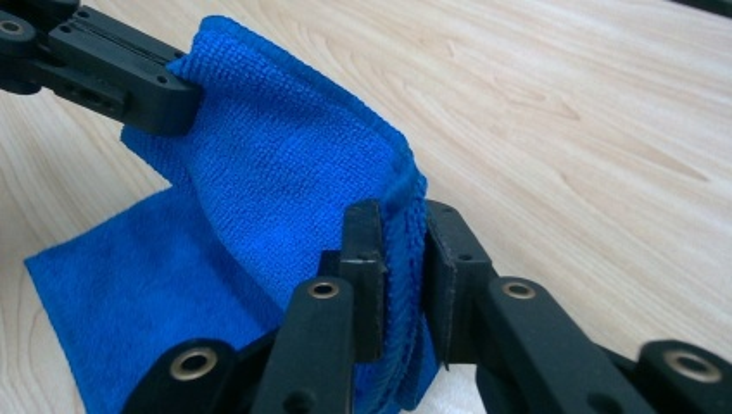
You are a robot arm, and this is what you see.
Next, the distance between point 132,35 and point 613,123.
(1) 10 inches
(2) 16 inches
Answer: 1
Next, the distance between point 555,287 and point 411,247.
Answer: 4 inches
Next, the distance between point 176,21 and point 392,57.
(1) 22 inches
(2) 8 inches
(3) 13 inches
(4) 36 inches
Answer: 2
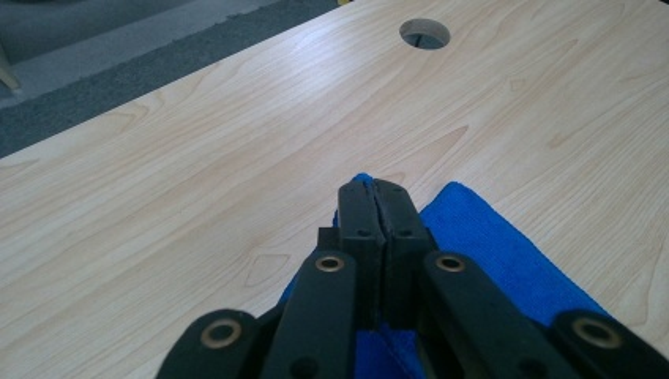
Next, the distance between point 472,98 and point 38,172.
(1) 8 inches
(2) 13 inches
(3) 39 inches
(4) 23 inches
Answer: 2
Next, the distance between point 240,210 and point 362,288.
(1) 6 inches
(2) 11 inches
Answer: 1
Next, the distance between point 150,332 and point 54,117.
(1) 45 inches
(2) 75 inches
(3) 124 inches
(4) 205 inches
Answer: 1
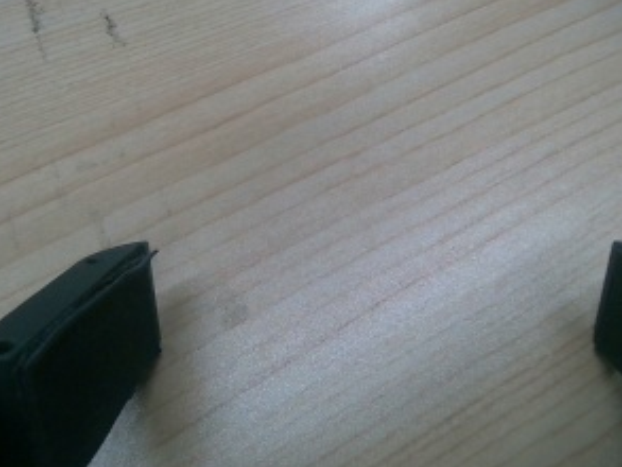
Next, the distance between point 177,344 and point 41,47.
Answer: 4 inches
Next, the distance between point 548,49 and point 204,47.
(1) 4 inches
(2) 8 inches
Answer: 1
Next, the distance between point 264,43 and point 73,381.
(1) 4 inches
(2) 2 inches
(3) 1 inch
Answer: 1
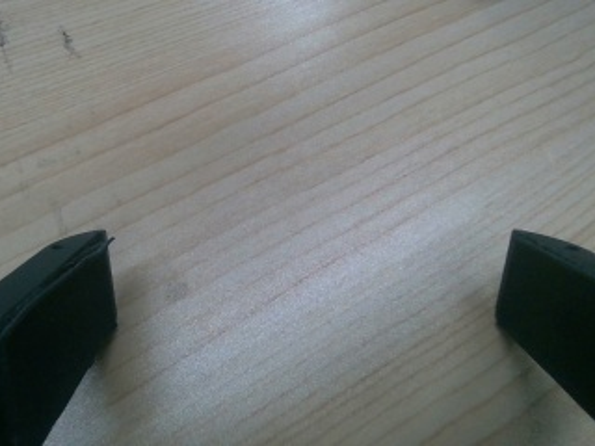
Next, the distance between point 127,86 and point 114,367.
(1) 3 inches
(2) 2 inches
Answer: 1
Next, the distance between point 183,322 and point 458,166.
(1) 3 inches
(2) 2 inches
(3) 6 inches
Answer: 1
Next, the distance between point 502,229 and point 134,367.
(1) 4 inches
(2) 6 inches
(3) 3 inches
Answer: 1
